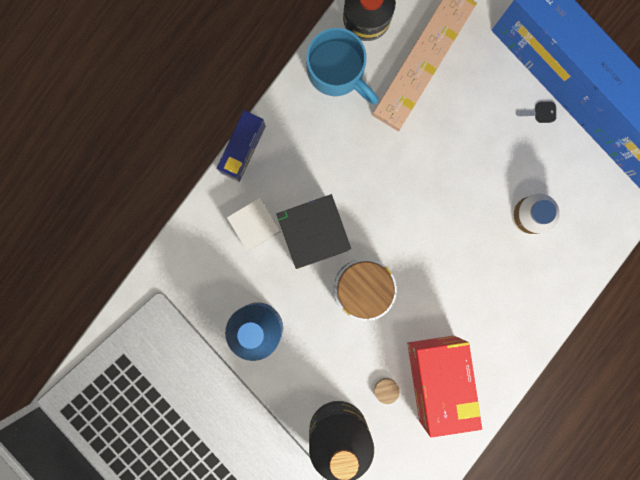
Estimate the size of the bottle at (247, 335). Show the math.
True span ≈ 7.0 cm
Edge pixels: (228, 345), (281, 318)
Span in pixels = √((281 − 228)² + (345 − 318)²) = 59 px
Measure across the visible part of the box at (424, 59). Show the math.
True span ≈ 3.9 cm
Edge pixels: (411, 51), (437, 67)
Span in pixels = √((437 − 411)² + (67 − 51)²) = 31 px
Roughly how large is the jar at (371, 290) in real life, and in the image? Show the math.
True span ≈ 7.6 cm
Edge pixels: (333, 290), (395, 290)
Span in pixels = 395 − 333 = 62 px
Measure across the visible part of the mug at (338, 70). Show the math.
True span ≈ 8.9 cm
Edge pixels: (328, 29), (345, 94)
Span in pixels = √((345 − 328)² + (94 − 29)²) = 67 px
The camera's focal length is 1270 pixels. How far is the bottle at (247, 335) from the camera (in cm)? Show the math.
Distance = focal length × true span / span in pixels = 1270 × 7.0 / 59 = 150.7 cm
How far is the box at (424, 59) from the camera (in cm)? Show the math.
Distance = focal length × true span / span in pixels = 1270 × 3.9 / 31 = 159.8 cm
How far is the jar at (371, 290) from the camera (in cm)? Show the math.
Distance = focal length × true span / span in pixels = 1270 × 7.6 / 62 = 155.7 cm
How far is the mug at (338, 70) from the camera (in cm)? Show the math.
Distance = focal length × true span / span in pixels = 1270 × 8.9 / 67 = 168.7 cm
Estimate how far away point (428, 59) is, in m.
1.63
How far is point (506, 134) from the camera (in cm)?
166.0
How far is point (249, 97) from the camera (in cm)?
240.5
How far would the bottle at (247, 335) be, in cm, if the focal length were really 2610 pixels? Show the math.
Distance = focal length × true span / span in pixels = 2610 × 7.0 / 59 = 309.7 cm
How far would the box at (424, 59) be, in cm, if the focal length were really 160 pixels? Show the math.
Distance = focal length × true span / span in pixels = 160 × 3.9 / 31 = 20.1 cm
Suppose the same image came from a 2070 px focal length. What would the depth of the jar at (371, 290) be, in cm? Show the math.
Distance = focal length × true span / span in pixels = 2070 × 7.6 / 62 = 253.7 cm
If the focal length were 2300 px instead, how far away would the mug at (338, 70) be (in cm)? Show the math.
Distance = focal length × true span / span in pixels = 2300 × 8.9 / 67 = 305.5 cm
